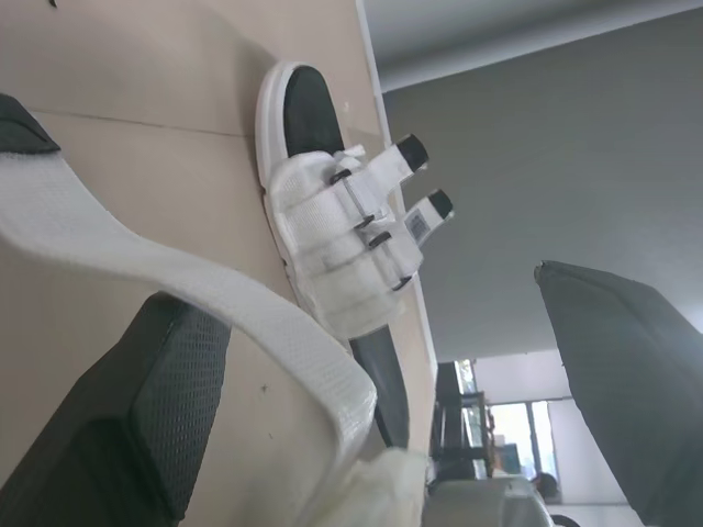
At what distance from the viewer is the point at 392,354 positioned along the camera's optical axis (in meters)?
0.359

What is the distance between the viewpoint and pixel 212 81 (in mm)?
221

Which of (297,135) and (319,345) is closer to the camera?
(319,345)

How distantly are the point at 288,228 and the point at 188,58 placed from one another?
9.5 centimetres

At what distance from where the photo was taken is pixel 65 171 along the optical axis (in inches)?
3.28

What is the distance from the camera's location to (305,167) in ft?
0.757

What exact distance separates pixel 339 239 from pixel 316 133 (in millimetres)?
79

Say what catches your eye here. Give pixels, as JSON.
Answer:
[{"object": "white strap", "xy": [164, 265]}]

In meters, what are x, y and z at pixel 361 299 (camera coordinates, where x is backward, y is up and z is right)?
(-0.251, -0.022, 0.004)

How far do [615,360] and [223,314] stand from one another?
0.067 m

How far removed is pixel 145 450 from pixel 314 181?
0.186m

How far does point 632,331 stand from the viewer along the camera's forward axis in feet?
0.228

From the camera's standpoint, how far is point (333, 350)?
0.262ft

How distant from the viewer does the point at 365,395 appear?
78 mm

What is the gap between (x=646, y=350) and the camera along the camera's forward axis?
0.067 m

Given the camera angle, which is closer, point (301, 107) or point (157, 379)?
point (157, 379)

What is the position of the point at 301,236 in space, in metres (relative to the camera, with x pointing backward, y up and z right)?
(-0.240, 0.014, -0.030)
